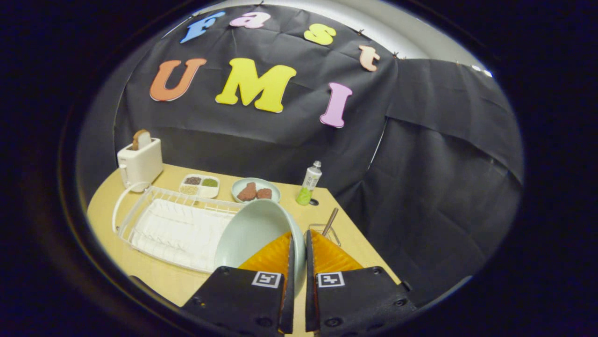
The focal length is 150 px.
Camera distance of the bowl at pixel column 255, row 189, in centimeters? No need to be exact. 62 cm
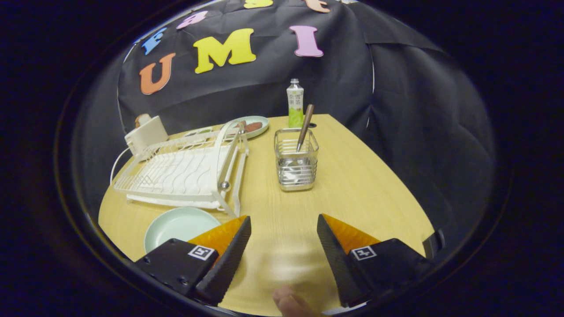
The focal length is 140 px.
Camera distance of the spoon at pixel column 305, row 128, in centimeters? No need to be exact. 26 cm
